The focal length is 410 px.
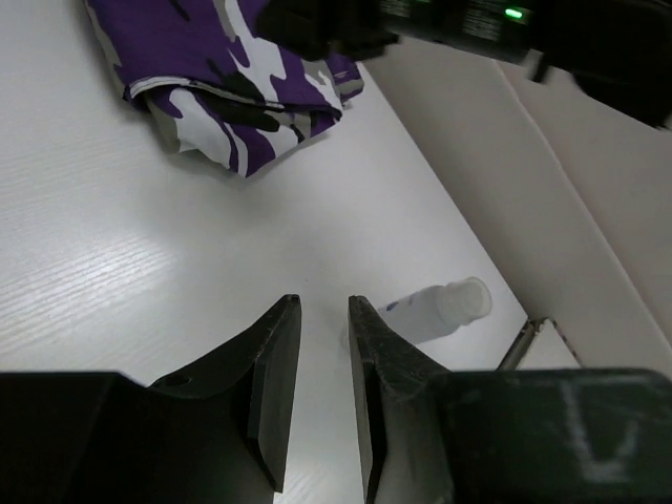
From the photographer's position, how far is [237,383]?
0.070m

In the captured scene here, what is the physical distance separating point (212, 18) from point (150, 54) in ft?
0.326

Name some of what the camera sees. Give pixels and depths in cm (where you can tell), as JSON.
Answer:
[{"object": "clear bottle", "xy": [437, 311]}, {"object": "counter", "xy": [126, 261], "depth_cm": 32.9}]

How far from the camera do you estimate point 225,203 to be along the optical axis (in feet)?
1.318

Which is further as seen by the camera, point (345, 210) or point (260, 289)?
point (345, 210)

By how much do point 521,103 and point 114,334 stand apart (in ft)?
1.845

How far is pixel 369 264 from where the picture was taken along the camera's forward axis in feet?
1.591

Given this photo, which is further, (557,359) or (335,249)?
(557,359)

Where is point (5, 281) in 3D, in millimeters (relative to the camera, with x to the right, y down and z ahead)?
(-228, 16, 278)

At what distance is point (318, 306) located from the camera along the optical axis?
1.382 feet

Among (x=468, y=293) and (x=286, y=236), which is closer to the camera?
(x=468, y=293)

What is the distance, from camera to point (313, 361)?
1.294 ft

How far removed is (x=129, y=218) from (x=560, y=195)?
21.56 inches

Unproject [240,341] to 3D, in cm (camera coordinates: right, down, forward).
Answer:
(-2.3, 2.0, 9.8)

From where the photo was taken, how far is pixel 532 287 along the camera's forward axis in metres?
0.658

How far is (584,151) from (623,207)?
0.090 metres

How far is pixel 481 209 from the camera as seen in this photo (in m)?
0.659

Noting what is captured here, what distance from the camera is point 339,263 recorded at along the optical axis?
459mm
